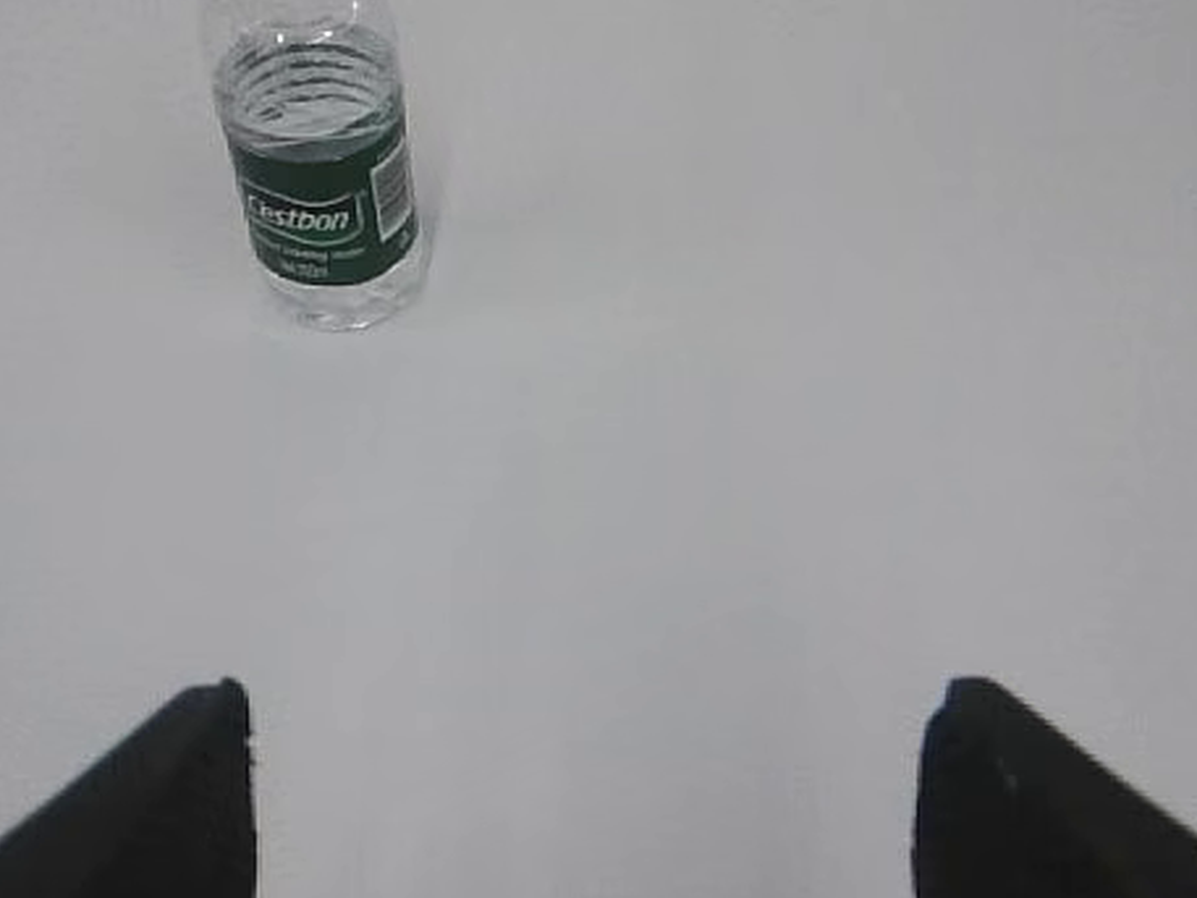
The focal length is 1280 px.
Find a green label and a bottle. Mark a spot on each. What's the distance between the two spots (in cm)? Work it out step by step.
Green label: pixel (326, 221), depth ~ 41.4 cm
Bottle: pixel (297, 19), depth ~ 37.8 cm
Gap across the image ~ 5.2 cm
Depth gap = 41.4 - 37.8 = 3.6 cm
Straight-line distance = sqrt(gap across the image**2 + depth gap**2) = sqrt(5.2**2 + 3.6**2) = 6.3 cm
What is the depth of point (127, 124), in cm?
52.2
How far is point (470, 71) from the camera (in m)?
0.55
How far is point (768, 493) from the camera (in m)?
0.41
